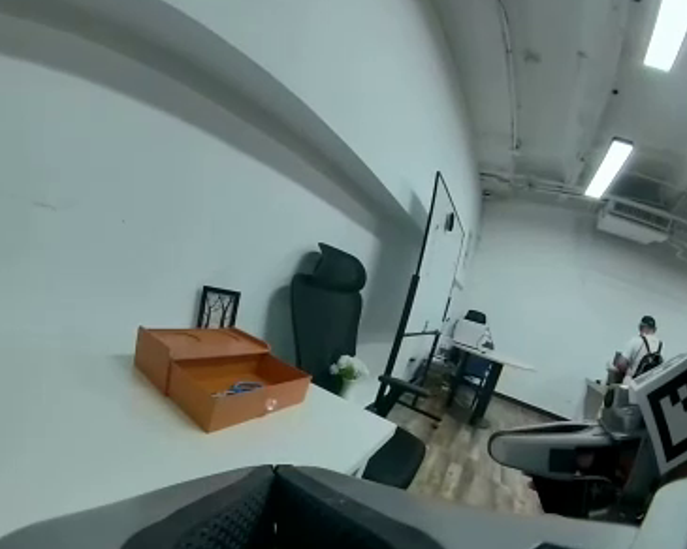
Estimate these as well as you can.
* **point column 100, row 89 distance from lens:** 46.2 cm
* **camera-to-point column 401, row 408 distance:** 288.5 cm
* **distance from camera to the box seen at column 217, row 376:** 50.9 cm
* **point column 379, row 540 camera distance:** 4.8 cm
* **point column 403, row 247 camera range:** 230.4 cm
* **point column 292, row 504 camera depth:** 7.2 cm
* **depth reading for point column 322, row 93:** 89.6 cm
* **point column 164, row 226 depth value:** 66.5 cm
